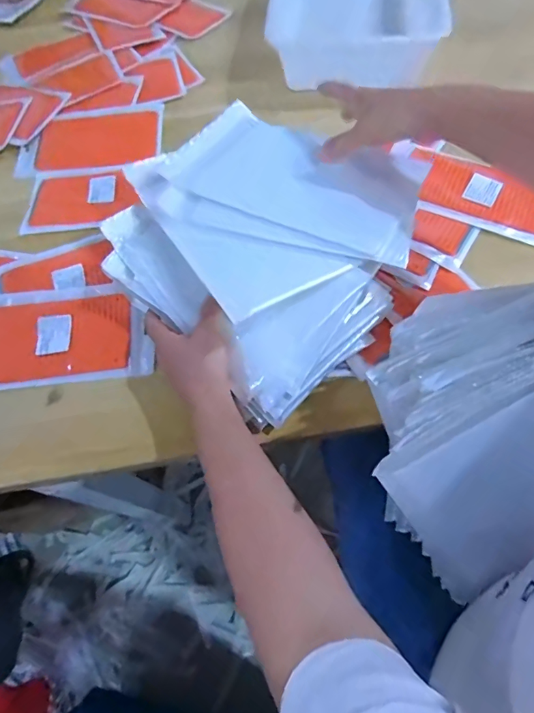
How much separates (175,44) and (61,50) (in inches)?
9.73

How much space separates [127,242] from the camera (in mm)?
470

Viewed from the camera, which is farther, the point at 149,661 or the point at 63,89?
the point at 149,661

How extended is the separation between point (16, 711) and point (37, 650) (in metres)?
0.110

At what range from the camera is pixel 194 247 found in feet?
1.367

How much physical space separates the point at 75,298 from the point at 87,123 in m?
0.341

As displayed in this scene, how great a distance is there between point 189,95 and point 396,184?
459 millimetres

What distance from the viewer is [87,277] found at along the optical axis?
53.9cm

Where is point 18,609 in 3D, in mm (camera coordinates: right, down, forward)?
(-570, 576, 977)

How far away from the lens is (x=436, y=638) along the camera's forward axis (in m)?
0.405

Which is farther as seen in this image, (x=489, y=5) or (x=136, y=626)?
(x=136, y=626)

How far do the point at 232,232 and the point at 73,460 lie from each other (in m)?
0.290

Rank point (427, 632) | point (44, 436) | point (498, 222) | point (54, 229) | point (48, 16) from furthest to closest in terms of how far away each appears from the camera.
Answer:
point (48, 16)
point (54, 229)
point (498, 222)
point (44, 436)
point (427, 632)

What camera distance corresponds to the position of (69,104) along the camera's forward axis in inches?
26.81

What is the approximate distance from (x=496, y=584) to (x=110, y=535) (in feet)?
2.984

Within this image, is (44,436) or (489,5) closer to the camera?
(44,436)

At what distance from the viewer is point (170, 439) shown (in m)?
0.450

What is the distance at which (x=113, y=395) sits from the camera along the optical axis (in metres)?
0.477

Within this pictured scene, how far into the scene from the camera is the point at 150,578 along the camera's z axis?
1.021 metres

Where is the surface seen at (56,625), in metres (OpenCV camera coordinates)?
(-0.481, 0.613, 0.979)

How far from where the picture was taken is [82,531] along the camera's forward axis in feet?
3.428

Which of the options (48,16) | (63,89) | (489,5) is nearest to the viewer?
(63,89)

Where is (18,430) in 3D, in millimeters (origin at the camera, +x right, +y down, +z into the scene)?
(-267, 79, 453)
